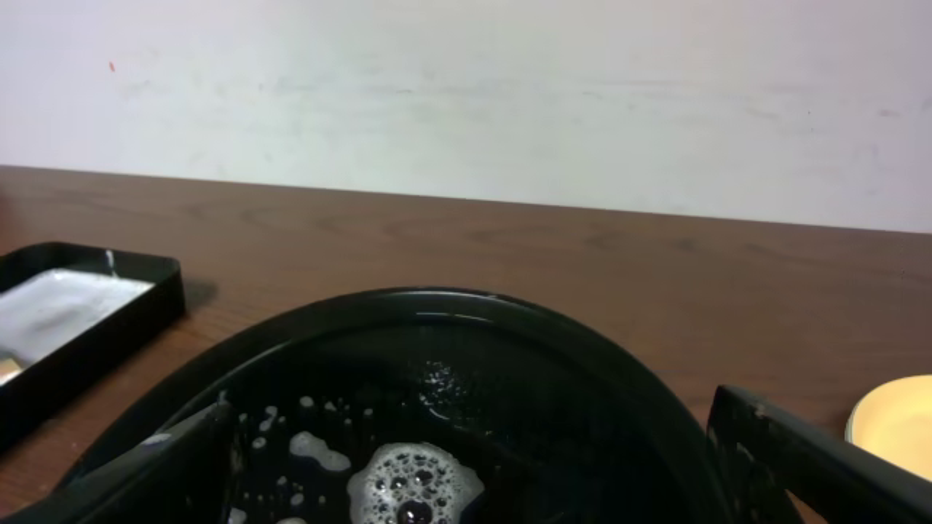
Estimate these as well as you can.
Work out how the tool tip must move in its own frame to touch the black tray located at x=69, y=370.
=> left: 27.4 centimeters, then down: 13.4 centimeters, then forward: 19.0 centimeters
